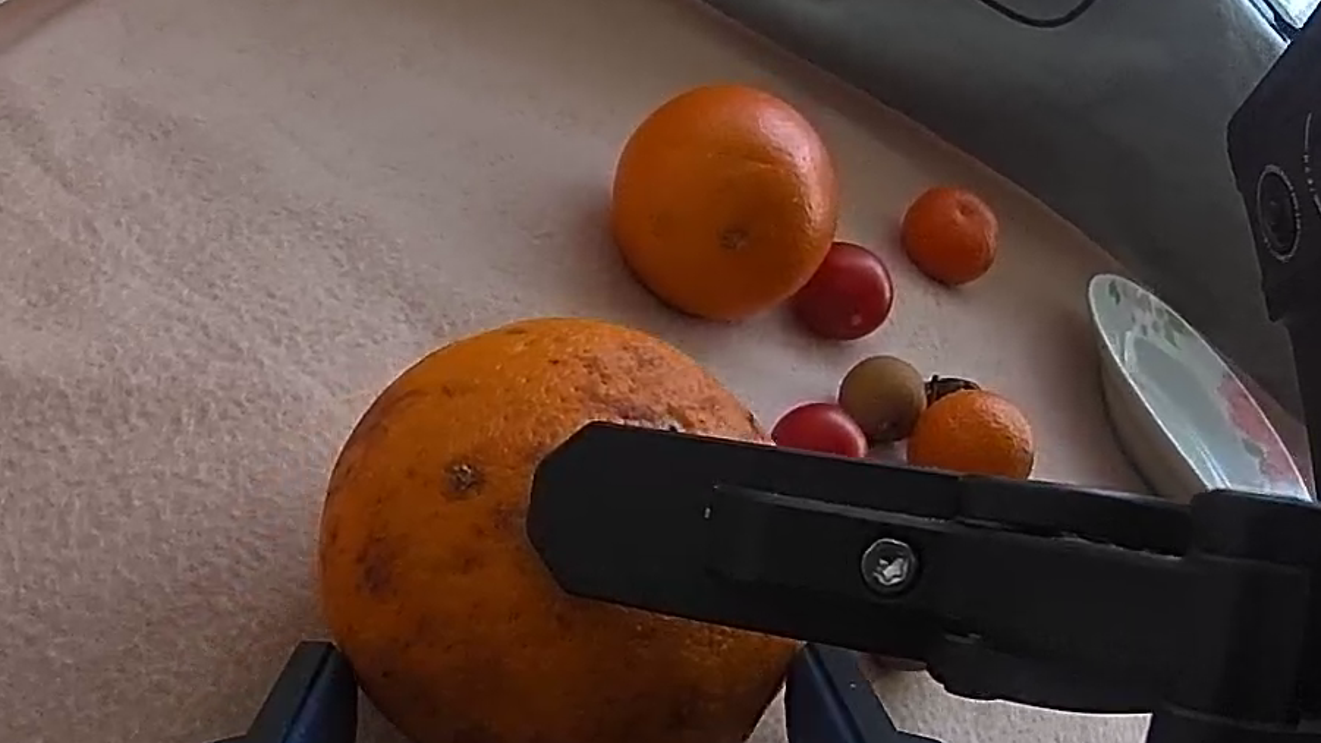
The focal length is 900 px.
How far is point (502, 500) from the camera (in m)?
0.10
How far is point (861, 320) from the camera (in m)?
0.27
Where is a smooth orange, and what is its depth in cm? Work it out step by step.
Pixel: (723, 186)
Edge pixels: (644, 120), (805, 281)
Apparent size = sqrt((805 - 644)^2 + (281 - 120)^2) = 228 px
Real size: about 6.0 cm
Distance from the camera = focal length * real size / apparent size = 900 * 6.0 / 228 = 23.7 cm
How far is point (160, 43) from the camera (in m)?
0.22
